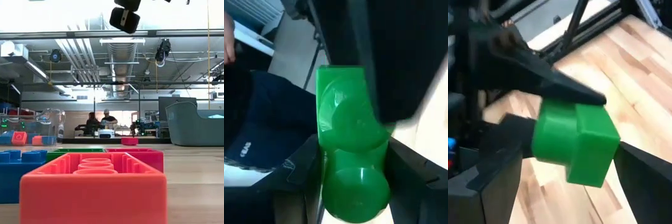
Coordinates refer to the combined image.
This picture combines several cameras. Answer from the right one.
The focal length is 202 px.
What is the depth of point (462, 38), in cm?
10.6
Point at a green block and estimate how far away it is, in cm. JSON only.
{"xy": [577, 143], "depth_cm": 9.4}
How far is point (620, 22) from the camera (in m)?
0.612
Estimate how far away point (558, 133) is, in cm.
10.0
